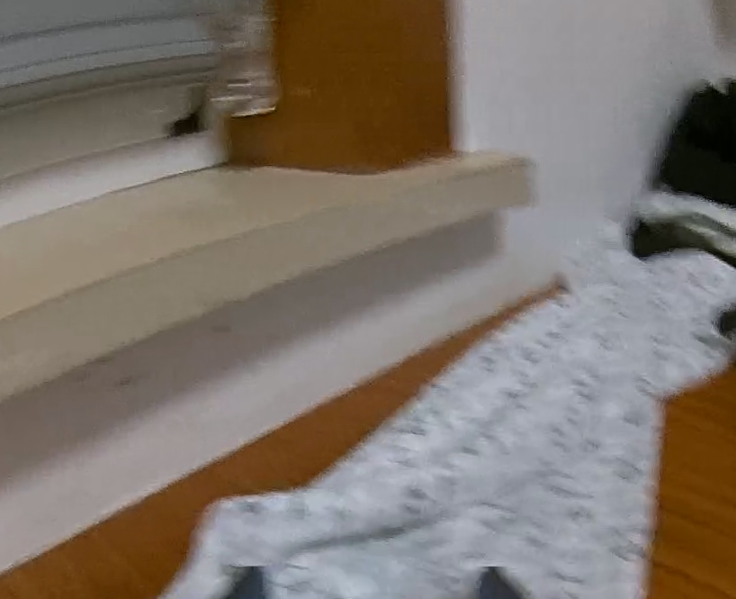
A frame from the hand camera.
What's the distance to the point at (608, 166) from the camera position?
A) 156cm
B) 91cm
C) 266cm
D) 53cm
D) 53cm

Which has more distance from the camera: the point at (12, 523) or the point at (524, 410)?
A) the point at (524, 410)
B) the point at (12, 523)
A) the point at (524, 410)

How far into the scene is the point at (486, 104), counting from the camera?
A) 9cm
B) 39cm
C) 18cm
B) 39cm

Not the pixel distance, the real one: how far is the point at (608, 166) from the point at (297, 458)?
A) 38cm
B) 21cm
A) 38cm

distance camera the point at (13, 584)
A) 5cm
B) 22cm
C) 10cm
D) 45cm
B) 22cm

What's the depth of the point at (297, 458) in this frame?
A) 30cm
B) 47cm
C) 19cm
A) 30cm

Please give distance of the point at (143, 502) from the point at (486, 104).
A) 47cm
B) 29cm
B) 29cm

